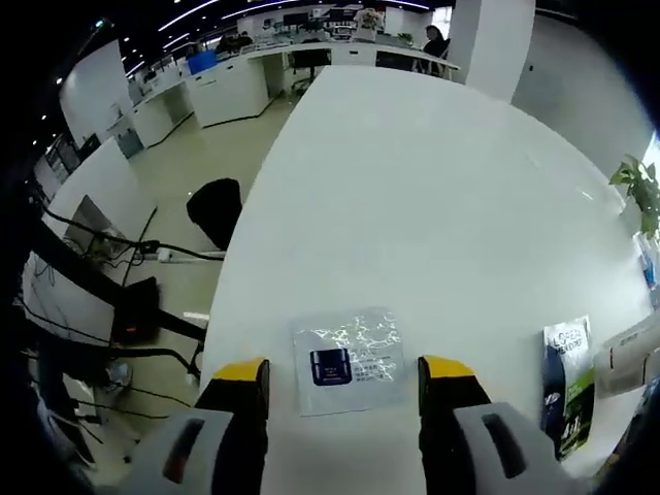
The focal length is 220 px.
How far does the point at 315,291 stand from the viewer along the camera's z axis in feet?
0.467

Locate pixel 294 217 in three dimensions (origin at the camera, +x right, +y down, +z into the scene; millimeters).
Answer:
(-37, -36, 174)

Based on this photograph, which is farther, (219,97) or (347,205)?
(219,97)

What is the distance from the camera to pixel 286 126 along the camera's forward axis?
0.855 ft

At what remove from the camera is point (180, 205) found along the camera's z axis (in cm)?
120.3

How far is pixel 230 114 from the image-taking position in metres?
1.741

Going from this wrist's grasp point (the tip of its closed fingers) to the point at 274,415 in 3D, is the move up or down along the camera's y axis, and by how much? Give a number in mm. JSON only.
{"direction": "down", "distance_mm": 42}

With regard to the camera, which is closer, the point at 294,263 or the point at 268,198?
the point at 294,263

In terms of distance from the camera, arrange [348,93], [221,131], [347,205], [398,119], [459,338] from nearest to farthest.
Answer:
1. [459,338]
2. [347,205]
3. [398,119]
4. [348,93]
5. [221,131]

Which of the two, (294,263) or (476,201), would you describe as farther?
(476,201)

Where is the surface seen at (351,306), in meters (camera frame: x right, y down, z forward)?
(0.007, 0.029, 0.137)

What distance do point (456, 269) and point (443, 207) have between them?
2.50 inches

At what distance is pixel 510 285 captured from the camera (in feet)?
0.460

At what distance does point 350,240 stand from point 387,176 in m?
0.086

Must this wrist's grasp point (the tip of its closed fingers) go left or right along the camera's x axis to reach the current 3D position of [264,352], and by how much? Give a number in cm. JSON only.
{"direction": "left", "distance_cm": 4.5}

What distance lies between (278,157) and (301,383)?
221 mm

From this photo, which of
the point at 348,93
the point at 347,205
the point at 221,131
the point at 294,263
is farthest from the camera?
the point at 221,131

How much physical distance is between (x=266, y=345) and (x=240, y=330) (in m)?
0.021

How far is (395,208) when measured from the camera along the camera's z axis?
0.177 m

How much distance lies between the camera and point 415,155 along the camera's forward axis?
0.723 feet

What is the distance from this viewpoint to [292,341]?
12.6 centimetres

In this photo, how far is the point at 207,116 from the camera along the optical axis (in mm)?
1688

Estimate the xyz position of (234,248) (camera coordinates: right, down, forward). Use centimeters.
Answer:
(-8.4, -1.0, 16.0)

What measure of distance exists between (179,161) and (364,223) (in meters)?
2.263

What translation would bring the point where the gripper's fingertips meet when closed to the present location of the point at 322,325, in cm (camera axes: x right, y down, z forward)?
(-0.8, -1.0, 0.7)

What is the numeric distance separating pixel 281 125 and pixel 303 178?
1.952 metres

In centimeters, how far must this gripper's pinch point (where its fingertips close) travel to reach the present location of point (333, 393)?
3.0
